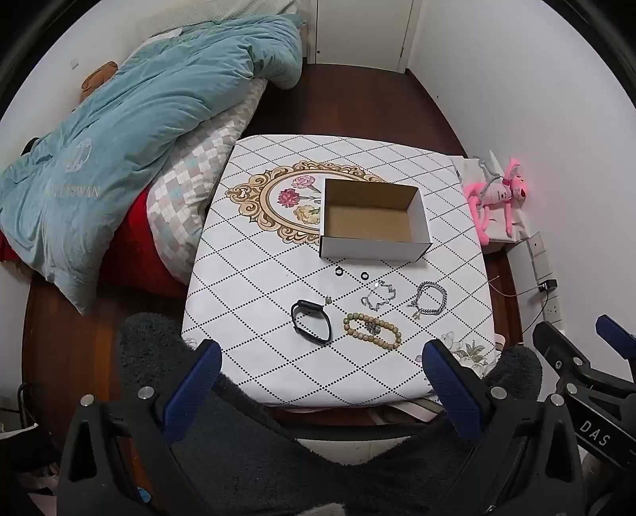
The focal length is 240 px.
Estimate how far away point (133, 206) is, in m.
0.384
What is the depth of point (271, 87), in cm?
143.8
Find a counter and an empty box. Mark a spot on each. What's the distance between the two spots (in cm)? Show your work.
Counter: pixel (247, 302), depth ≈ 38.3 cm
Empty box: pixel (374, 222), depth ≈ 44.9 cm
Offset across the image ≈ 26.3 cm
Depth offset = 44.9 − 38.3 = 6.6 cm
Straight-line distance = √(offset across the image² + depth offset²) = √(26.3² + 6.6²) = 27.1 cm
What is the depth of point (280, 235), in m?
0.434
